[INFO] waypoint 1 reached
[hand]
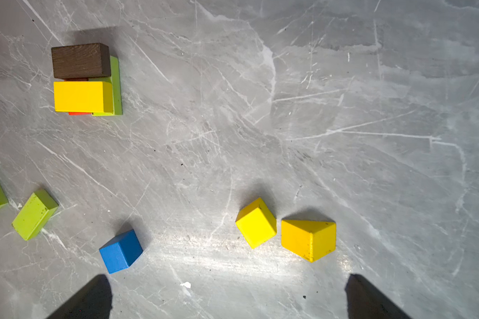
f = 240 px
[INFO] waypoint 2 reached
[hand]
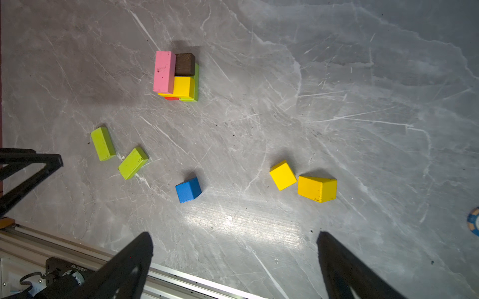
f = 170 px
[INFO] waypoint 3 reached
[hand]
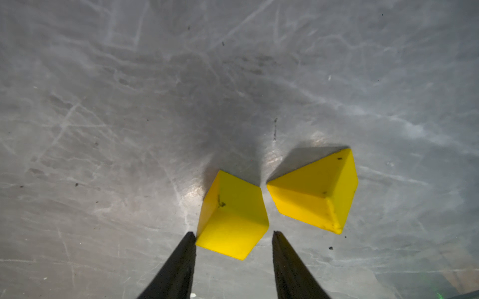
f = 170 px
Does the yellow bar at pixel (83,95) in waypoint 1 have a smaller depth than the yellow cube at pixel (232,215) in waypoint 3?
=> nope
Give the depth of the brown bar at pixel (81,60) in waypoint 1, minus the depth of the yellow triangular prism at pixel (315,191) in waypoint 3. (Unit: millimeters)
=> 159 mm
